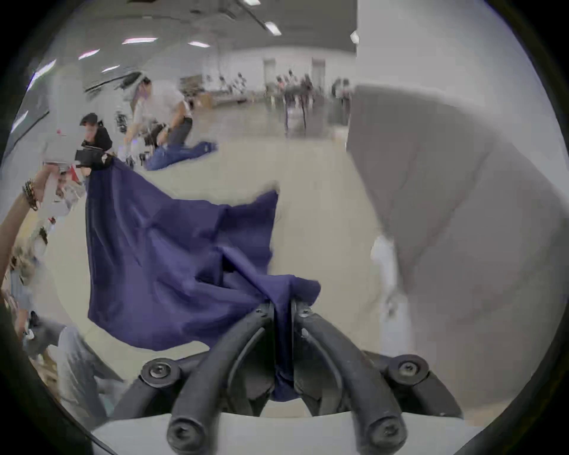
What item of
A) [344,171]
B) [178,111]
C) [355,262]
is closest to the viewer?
[355,262]

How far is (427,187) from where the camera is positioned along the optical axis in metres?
0.260

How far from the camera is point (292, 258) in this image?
16.22 inches

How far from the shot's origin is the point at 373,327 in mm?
291

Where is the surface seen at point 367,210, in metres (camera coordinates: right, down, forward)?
(0.294, -0.061, 0.550)

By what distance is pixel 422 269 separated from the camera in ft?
0.853

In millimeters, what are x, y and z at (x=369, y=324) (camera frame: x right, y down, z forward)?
(184, 209, 297)

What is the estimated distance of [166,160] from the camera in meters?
0.748

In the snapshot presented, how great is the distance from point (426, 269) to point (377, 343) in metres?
0.183

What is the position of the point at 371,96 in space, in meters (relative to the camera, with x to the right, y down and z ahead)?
(0.356, -0.543, 0.493)

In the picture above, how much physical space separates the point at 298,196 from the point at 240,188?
21.8 centimetres

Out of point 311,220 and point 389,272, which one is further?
point 311,220

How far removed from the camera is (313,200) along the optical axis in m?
0.573

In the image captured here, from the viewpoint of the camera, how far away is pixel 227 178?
25.92 inches

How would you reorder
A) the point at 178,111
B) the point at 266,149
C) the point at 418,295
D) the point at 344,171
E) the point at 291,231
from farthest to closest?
the point at 178,111 → the point at 266,149 → the point at 344,171 → the point at 291,231 → the point at 418,295

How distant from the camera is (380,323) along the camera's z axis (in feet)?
0.962

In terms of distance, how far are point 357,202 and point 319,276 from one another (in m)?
0.340

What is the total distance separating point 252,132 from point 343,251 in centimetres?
333.5

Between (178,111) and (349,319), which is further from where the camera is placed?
(178,111)

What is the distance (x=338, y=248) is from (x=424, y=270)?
0.753 ft

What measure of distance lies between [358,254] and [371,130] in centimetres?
48.2

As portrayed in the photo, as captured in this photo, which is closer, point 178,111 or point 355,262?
point 355,262

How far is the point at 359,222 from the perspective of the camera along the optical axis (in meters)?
0.508
